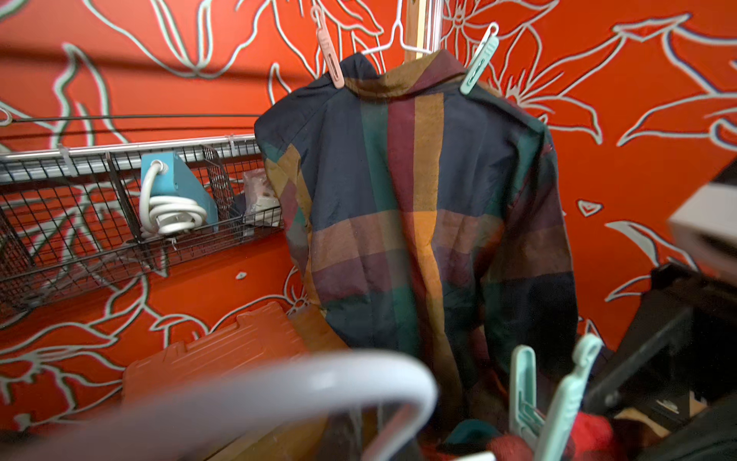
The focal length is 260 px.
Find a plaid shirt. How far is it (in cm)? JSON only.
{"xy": [413, 173], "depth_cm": 31.4}
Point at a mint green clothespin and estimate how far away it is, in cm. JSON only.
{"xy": [489, 42], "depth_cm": 28.9}
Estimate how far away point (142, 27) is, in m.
0.354
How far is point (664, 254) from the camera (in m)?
0.492
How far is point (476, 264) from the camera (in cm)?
40.1
